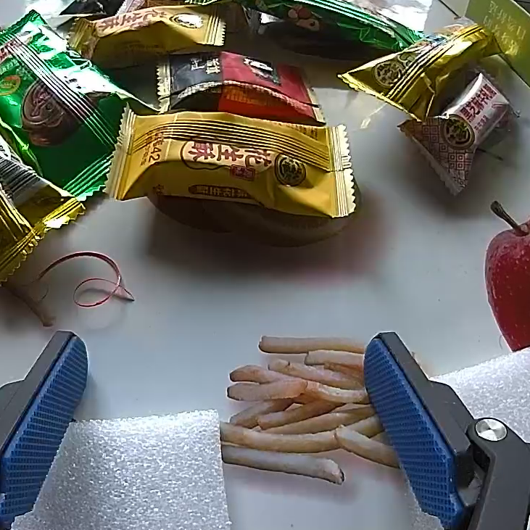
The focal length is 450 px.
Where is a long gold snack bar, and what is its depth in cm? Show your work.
Location: (287, 167)
Edges: (116, 151), (351, 172)
Span in pixels = sqrt((351 - 116)**2 + (172 - 151)**2) = 236 px
True span ~ 7.9 cm
Distance = focal length * true span / span in pixels = 450 * 7.9 / 236 = 15.1 cm
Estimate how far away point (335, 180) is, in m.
0.144
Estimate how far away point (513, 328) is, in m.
0.123
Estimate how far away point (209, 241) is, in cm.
14.3
